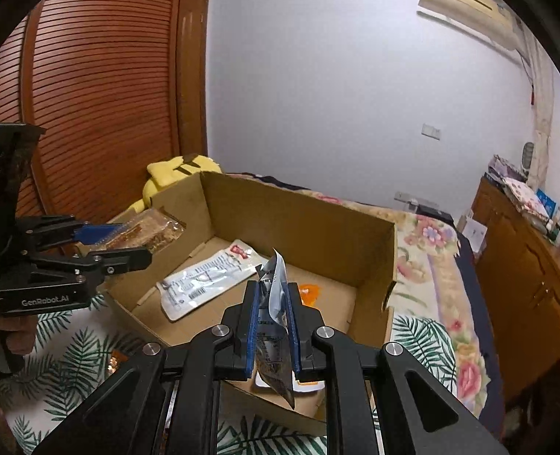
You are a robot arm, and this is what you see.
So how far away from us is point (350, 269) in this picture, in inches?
12.5 in
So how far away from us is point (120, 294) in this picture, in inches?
9.3 in
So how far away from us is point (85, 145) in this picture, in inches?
21.0 in
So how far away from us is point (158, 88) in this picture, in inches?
30.3 in
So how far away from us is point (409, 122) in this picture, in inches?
55.2 in
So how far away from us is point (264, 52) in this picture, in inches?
56.6 in
